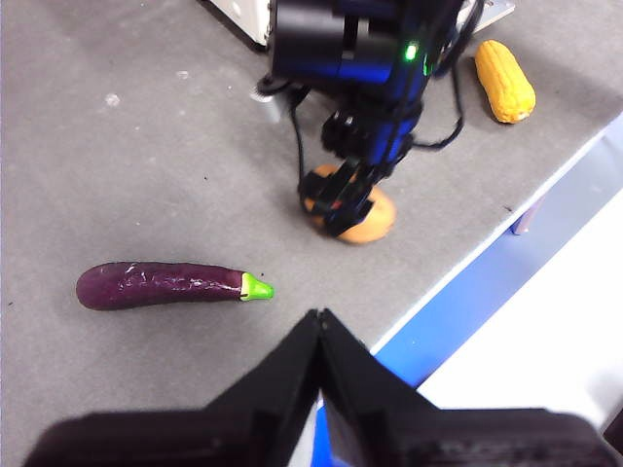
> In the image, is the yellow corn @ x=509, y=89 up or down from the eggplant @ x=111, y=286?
up
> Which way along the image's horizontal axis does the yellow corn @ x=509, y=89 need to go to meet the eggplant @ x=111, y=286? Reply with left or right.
left
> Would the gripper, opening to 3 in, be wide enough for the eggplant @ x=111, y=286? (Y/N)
Y
